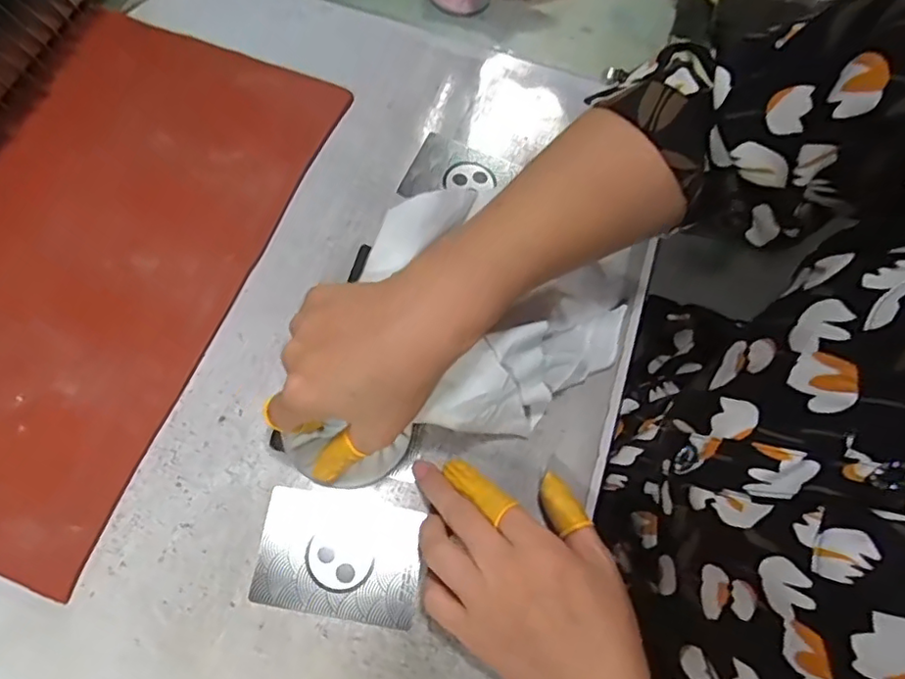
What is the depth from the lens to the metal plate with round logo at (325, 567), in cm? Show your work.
Edges: (260, 538), (420, 568)
True size parallel to the image plane ≈ 8.9 cm
Apparent size = √((420 - 260)² + (568 - 538)²) = 163 px
Focal length ≈ 600 px
Depth = focal length × true size / apparent size = 600 × 8.9 / 163 = 32.8 cm
